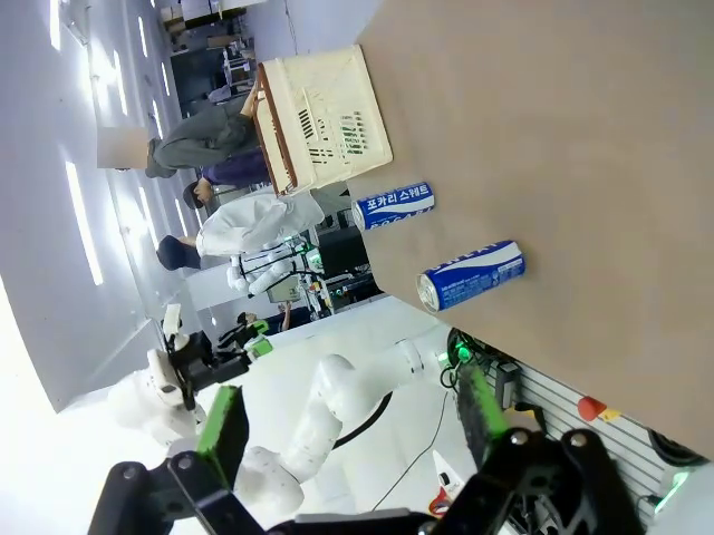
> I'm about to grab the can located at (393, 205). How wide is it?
Probably around 4.8cm.
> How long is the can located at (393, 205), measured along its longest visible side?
Best guess, 13.9cm.
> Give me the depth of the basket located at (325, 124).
That's 71.6cm.
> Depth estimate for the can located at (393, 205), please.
About 64.2cm from the camera.
